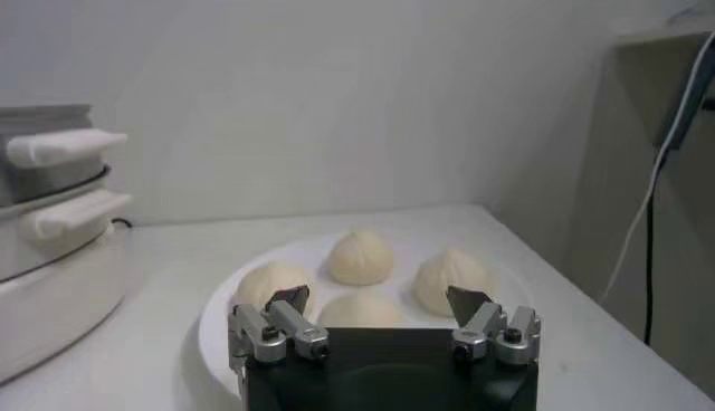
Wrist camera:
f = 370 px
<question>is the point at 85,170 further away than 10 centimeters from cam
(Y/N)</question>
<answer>Y</answer>
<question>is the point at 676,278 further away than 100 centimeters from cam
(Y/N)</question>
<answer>N</answer>
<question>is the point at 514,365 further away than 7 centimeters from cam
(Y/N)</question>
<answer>Y</answer>
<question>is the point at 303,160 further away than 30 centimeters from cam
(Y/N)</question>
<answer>Y</answer>
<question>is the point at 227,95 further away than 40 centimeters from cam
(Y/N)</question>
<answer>Y</answer>
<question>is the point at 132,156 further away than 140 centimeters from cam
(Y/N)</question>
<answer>N</answer>
